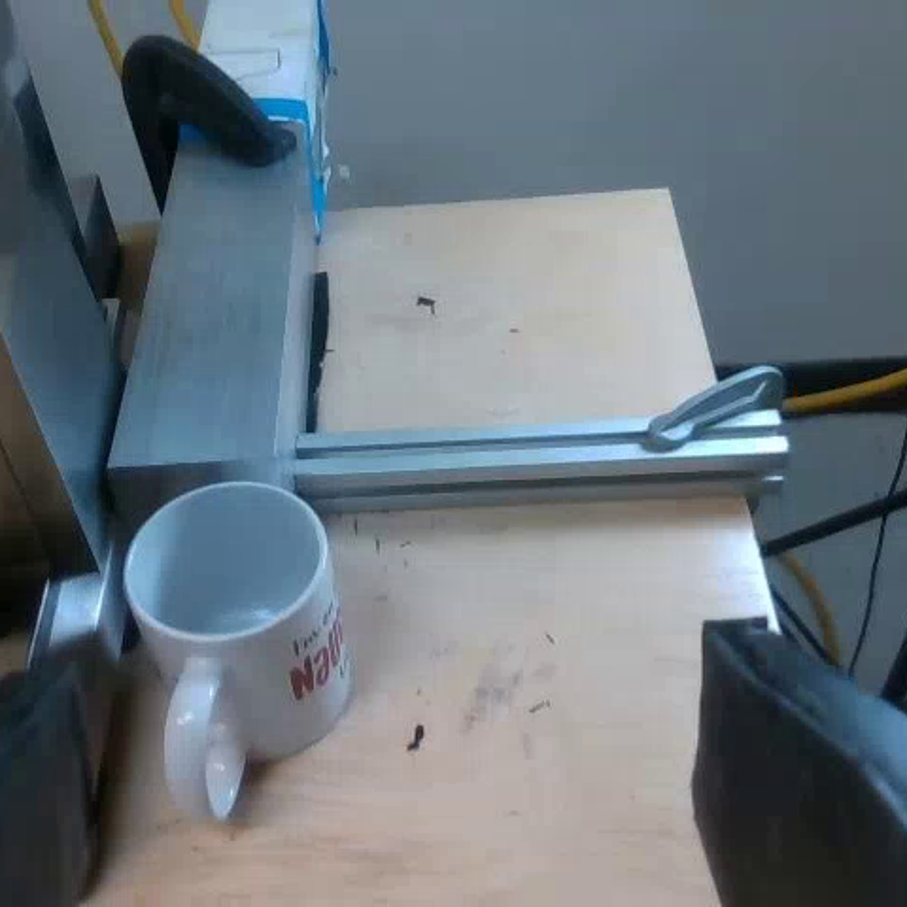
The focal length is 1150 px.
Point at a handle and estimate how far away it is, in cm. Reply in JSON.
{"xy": [203, 741], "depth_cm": 42.6}
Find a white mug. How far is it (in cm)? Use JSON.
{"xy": [227, 567], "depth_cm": 50.9}
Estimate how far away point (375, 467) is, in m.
0.574
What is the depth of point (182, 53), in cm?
69.0
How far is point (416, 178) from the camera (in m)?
1.358
